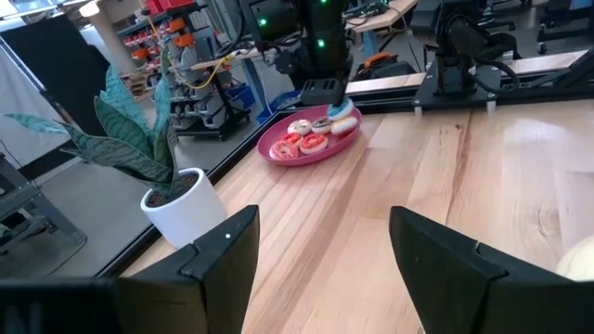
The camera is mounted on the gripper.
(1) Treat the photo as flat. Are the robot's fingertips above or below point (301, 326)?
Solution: above
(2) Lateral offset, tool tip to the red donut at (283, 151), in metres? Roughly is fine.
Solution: left: 0.04 metres
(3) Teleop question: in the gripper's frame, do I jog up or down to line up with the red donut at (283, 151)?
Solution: down
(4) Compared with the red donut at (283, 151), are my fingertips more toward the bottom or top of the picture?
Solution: bottom
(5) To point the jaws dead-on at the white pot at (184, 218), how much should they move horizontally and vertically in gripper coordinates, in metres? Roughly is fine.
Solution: left: 0.16 metres, then down: 0.14 metres
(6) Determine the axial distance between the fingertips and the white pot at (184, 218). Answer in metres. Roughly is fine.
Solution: 0.26 metres
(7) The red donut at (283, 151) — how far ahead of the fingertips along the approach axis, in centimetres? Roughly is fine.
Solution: 41 centimetres
